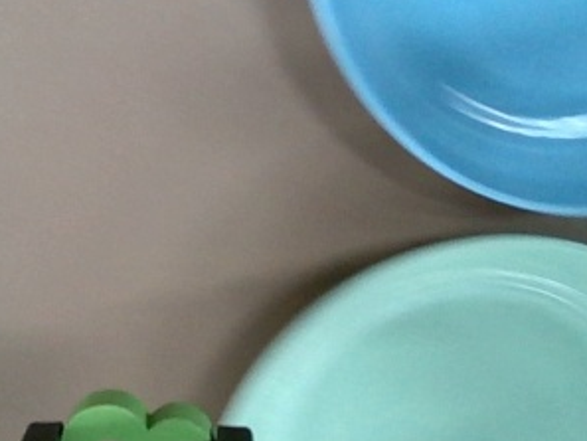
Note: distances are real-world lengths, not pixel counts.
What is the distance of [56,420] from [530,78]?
202mm

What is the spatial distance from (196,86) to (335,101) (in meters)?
0.047

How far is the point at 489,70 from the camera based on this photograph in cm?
26.6

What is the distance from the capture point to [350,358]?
0.269 meters

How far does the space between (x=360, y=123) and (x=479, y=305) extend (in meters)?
0.077

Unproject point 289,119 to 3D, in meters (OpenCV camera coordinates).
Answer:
(-0.002, -0.034, 0.261)

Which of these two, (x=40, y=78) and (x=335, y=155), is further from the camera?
(x=335, y=155)

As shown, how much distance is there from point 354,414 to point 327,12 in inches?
5.57

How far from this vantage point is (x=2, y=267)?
9.83 inches

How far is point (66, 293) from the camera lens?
0.256m

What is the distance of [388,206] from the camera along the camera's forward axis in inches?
10.85

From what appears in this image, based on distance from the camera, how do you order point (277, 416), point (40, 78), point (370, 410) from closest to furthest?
point (40, 78), point (277, 416), point (370, 410)

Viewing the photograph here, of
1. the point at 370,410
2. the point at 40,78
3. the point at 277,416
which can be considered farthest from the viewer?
the point at 370,410

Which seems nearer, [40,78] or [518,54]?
[40,78]

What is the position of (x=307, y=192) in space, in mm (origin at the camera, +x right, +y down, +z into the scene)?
(4, -10, 268)

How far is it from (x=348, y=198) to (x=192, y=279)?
0.200ft

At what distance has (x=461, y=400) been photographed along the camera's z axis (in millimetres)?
293

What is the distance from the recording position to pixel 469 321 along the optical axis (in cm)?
28.4

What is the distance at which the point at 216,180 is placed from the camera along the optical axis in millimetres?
260

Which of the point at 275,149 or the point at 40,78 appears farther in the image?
the point at 275,149

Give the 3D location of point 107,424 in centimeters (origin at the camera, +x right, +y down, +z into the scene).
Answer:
(-3.6, 4.0, 14.7)

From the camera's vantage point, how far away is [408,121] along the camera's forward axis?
0.243 m
